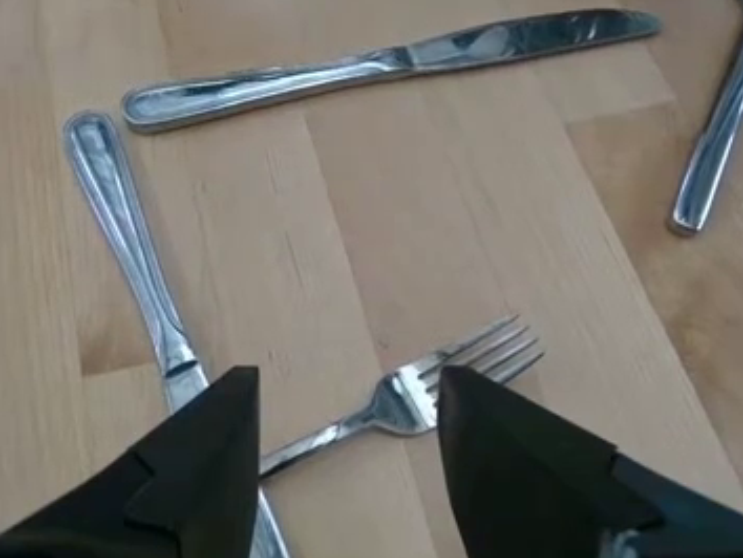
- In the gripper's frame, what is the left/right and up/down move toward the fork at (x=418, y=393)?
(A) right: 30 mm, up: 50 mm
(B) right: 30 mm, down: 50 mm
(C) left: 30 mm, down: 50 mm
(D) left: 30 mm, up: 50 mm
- (B) right: 30 mm, down: 50 mm
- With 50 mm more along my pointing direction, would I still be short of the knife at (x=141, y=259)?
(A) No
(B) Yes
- (B) Yes
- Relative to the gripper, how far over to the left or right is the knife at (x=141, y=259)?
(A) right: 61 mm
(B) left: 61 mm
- (B) left: 61 mm
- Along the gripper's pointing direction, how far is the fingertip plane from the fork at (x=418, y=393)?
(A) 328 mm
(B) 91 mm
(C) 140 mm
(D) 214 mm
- (B) 91 mm
